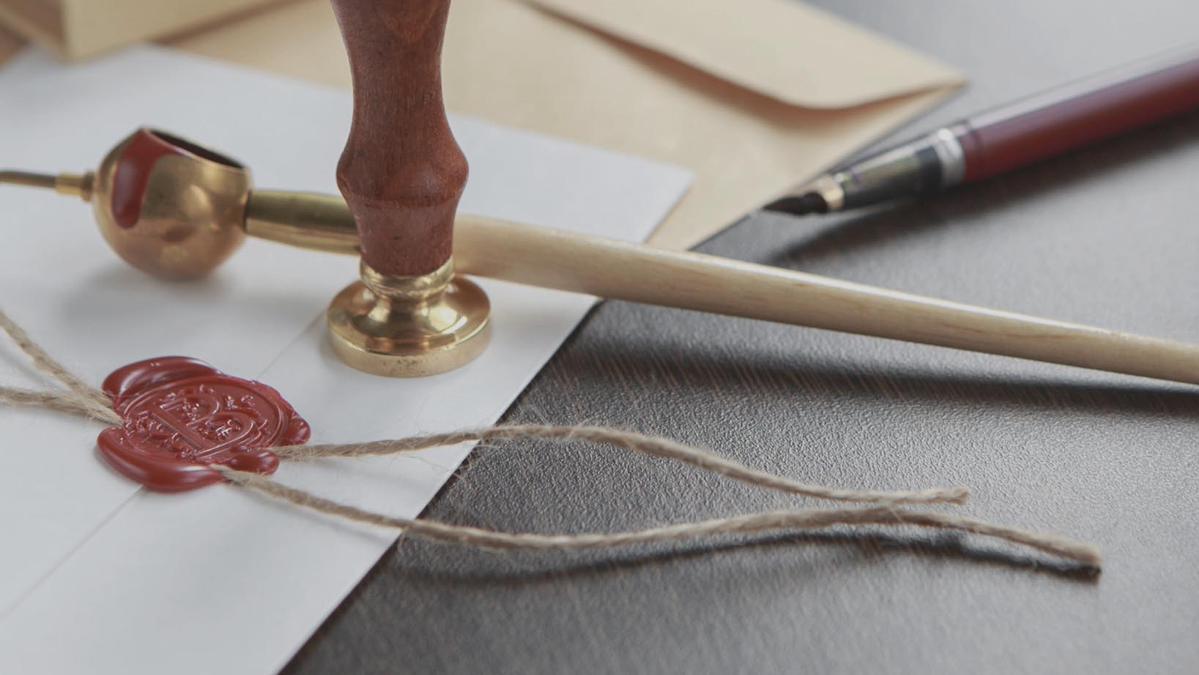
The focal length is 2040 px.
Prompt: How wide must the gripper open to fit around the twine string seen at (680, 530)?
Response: 2 millimeters

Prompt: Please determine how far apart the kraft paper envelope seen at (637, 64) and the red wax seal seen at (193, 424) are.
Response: 138 millimeters

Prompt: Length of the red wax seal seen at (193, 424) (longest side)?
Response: 30 millimeters

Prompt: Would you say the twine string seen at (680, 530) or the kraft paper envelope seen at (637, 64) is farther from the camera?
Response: the kraft paper envelope

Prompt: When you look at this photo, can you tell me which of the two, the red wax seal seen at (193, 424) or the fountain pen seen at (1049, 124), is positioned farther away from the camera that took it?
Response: the fountain pen

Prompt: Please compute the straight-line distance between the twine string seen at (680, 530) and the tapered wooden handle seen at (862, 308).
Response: 51 millimeters

